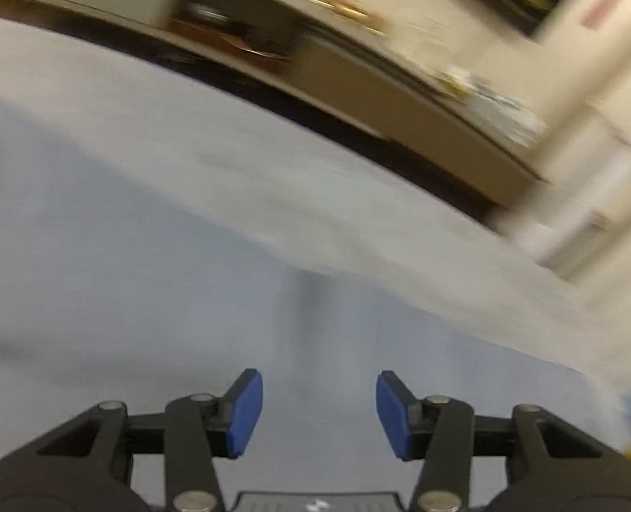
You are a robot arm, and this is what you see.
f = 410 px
1. Let me know the depth of the spot at pixel x=582, y=315. Roughly is fine.
Roughly 68 centimeters.
2. Judging from the image, how far is the spot at pixel x=564, y=203 from the spot at pixel x=395, y=339? Roughly is fine.
Roughly 163 centimeters.
3. Need to know how much deeper the spot at pixel x=555, y=8 is than the spot at pixel x=135, y=90. Roughly is fine.
Roughly 81 centimeters.
4. the depth at the spot at pixel x=625, y=97? Roughly is fine.
Roughly 128 centimeters.
5. What is the Euclidean distance between the spot at pixel x=582, y=315 and the spot at pixel x=555, y=8? Roughly is fine.
Roughly 133 centimeters.
